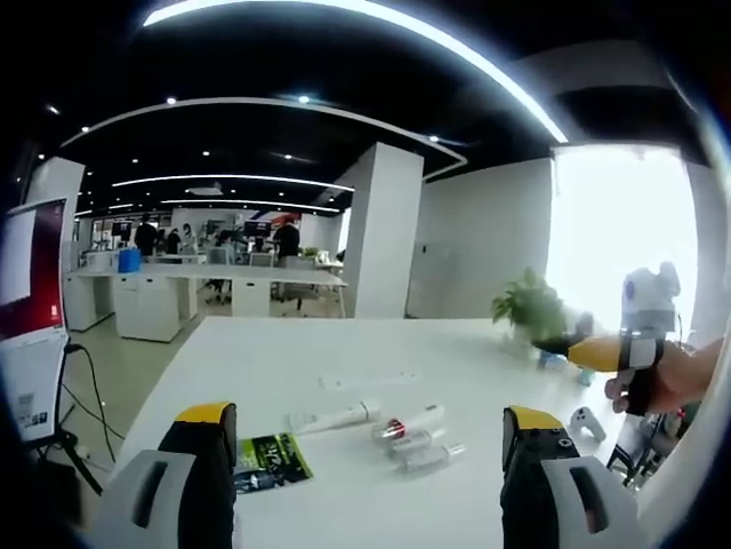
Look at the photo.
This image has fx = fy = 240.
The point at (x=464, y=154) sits 104.3 in from the camera.
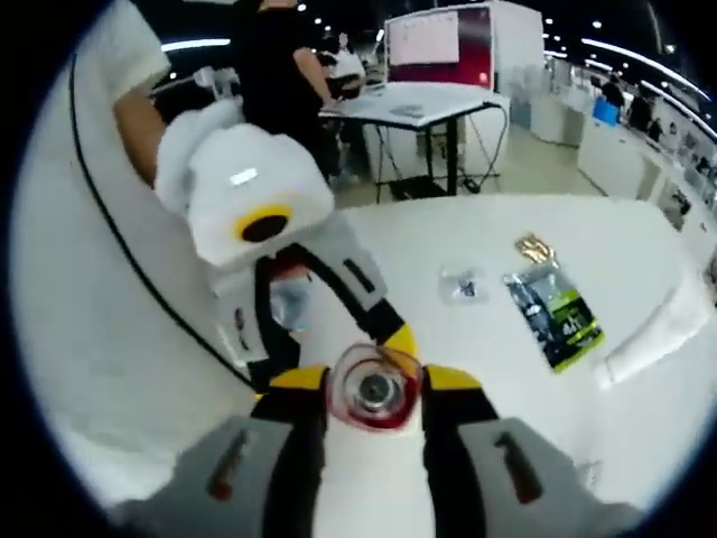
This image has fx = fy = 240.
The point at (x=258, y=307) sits 5.1 in from the camera.
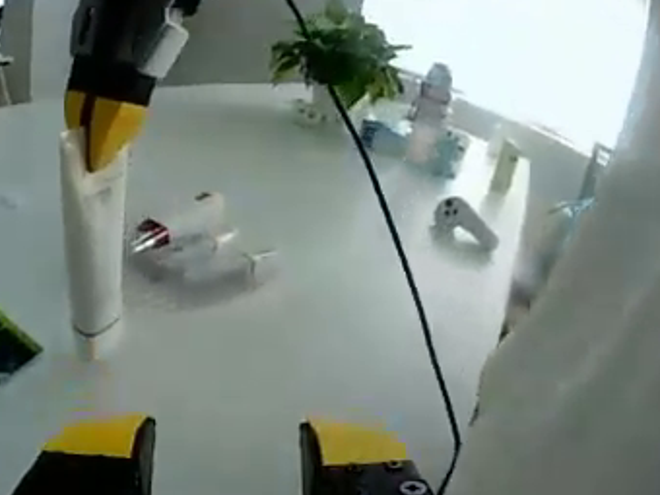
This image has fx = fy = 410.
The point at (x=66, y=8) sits 76.4 in from the camera.
